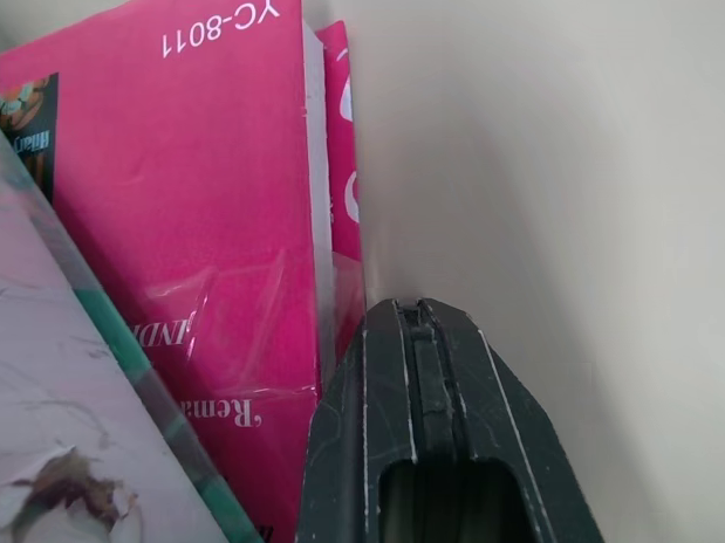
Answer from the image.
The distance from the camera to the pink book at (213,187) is 98 mm.
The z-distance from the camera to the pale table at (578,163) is 96 mm.
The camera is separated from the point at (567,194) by 96 mm.
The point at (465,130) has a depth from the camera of 104 mm.
